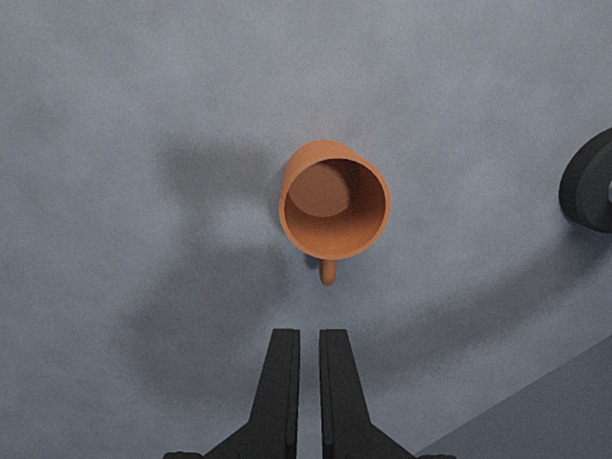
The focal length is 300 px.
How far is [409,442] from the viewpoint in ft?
1.247

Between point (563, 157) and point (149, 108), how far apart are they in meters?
0.336

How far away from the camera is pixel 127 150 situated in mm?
232

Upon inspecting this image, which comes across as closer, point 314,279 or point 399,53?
point 399,53

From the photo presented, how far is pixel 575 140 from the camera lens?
0.796 ft

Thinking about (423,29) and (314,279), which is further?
(314,279)

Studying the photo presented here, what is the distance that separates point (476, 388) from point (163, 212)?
0.393 m

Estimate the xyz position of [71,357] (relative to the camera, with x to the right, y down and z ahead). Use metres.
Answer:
(-0.244, 0.133, 0.307)

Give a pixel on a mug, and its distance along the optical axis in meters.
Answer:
(332, 204), 0.251 meters

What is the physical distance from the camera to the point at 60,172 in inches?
9.32

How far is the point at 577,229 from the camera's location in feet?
0.898

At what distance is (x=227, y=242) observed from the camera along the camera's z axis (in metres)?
0.265

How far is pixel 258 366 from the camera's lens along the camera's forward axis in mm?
322

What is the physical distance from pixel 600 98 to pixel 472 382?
0.304 m

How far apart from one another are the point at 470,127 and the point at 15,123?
0.350 metres

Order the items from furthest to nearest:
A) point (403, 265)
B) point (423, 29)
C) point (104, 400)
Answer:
point (104, 400)
point (403, 265)
point (423, 29)

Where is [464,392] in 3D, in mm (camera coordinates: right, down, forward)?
(187, 193, 350)

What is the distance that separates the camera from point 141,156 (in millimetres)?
234
